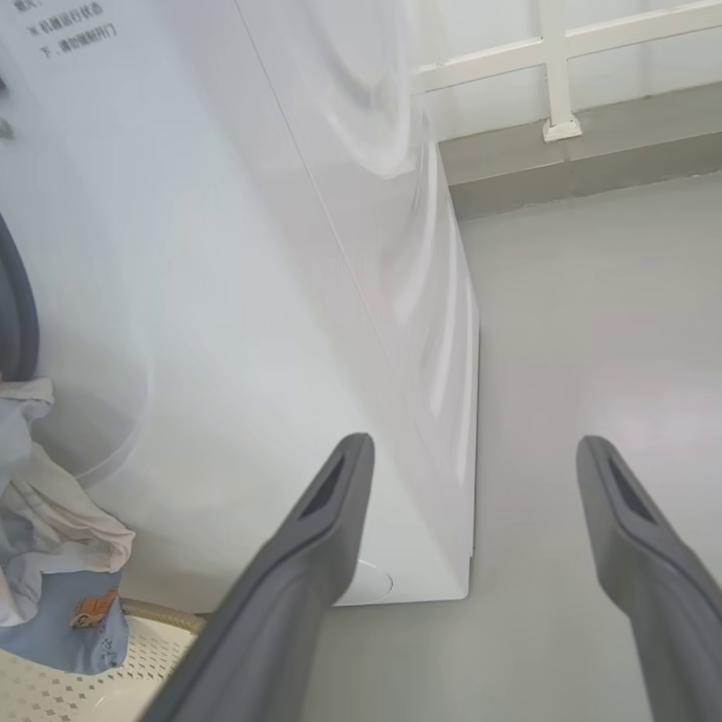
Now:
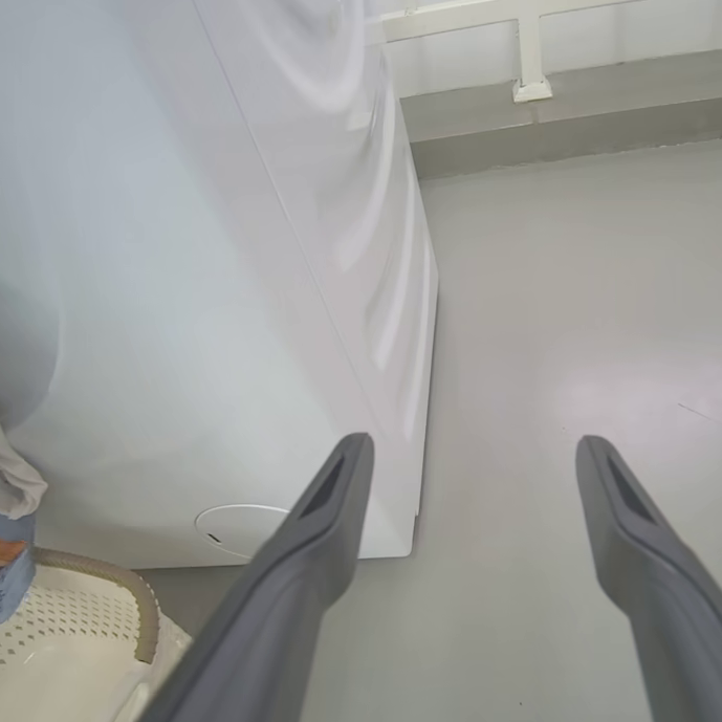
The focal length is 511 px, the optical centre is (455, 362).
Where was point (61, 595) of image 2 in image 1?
[133, 642]
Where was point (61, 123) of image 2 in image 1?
[161, 217]
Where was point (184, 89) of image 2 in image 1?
[270, 181]
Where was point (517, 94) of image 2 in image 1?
[547, 134]
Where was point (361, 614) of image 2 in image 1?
[420, 659]
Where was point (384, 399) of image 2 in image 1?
[438, 443]
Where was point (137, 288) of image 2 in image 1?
[221, 357]
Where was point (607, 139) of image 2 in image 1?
[638, 172]
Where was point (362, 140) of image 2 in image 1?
[410, 197]
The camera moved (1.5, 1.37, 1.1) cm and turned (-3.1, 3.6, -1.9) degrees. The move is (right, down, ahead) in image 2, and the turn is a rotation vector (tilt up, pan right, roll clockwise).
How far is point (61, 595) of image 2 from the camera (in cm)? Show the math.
Match in image 1: (133, 642)
Lens distortion: too large to triangulate
Depth ≈ 39.0 cm
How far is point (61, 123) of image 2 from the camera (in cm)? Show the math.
Match in image 1: (161, 217)
Lens distortion: too large to triangulate
Depth ≈ 17.6 cm
